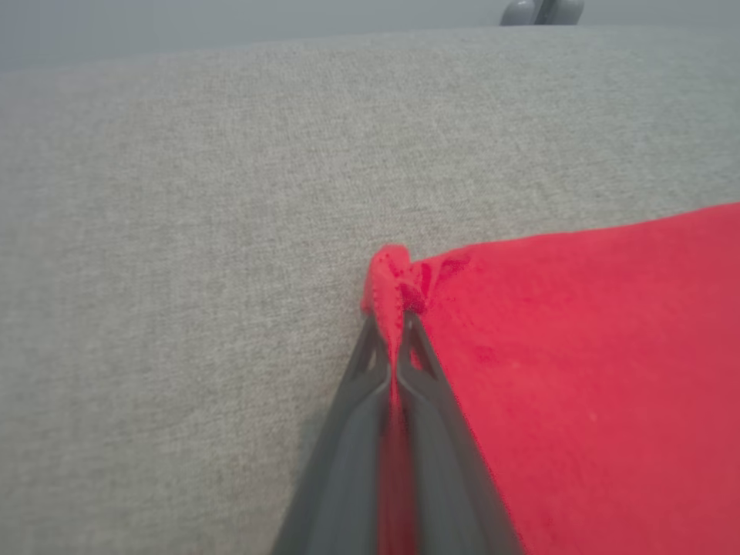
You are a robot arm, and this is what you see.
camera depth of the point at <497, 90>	171 millimetres.
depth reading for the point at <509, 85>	174 millimetres.
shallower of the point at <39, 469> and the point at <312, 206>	The point at <39, 469>.
